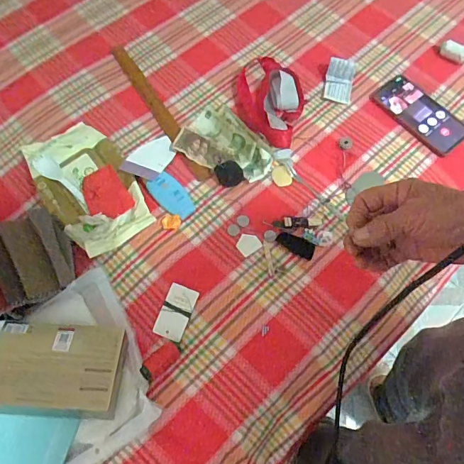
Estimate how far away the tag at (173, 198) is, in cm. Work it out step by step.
Opposite edges: (147, 180), (186, 218)
Real size ≈ 8.2 cm
Apparent size = √((186 − 147)² + (218 − 180)²) = 54 px
Focal length ≈ 410 px
Distance = focal length × real size ÷ apparent size = 410 × 8.2 ÷ 54 = 62.3 cm
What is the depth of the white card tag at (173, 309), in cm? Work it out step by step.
Opposite edges: (186, 286), (165, 338)
Real size ≈ 7.5 cm
Apparent size = √((186 − 165)² + (338 − 286)²) = 56 px
Distance = focal length × real size ÷ apparent size = 410 × 7.5 ÷ 56 = 54.9 cm
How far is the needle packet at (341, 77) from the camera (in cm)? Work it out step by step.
Opposite edges: (343, 58), (334, 102)
Real size ≈ 7.8 cm
Apparent size = √((343 − 334)² + (102 − 58)²) = 45 px
Distance = focal length × real size ÷ apparent size = 410 × 7.8 ÷ 45 = 71.1 cm
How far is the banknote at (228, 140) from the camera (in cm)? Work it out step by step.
Opposite edges: (201, 111), (269, 172)
Real size ≈ 14.6 cm
Apparent size = √((269 − 201)² + (172 − 111)²) = 91 px
Distance = focal length × real size ÷ apparent size = 410 × 14.6 ÷ 91 = 65.8 cm
